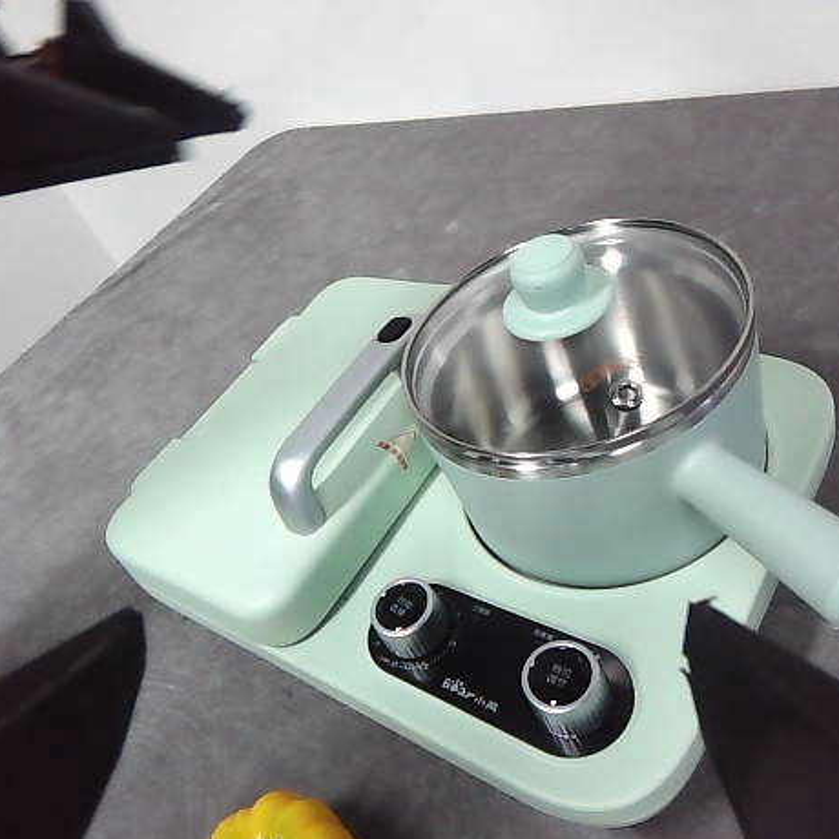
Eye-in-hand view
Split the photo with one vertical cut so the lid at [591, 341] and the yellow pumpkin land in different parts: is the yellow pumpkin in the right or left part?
left

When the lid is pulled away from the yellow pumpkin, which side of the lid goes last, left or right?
left

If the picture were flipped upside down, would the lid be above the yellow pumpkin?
no

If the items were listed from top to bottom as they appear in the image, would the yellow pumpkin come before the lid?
no

